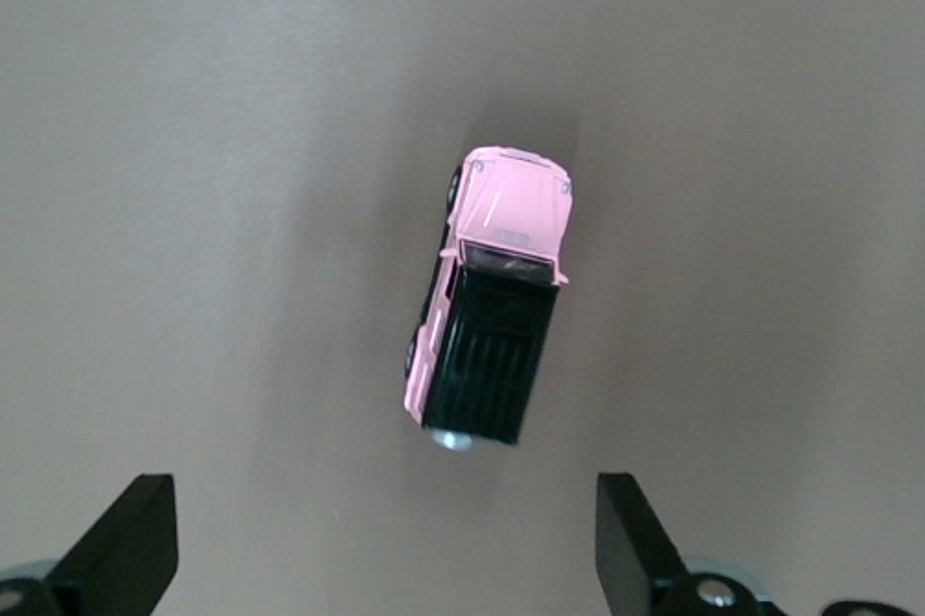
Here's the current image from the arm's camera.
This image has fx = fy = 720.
Operator: Is the target, the toy @ x=473, y=353, left or right of where the fingers are?
Robot: Right.
Operator: In the direction the gripper is pointing, how far off is the toy @ x=473, y=353?
Robot: 0.127 m.
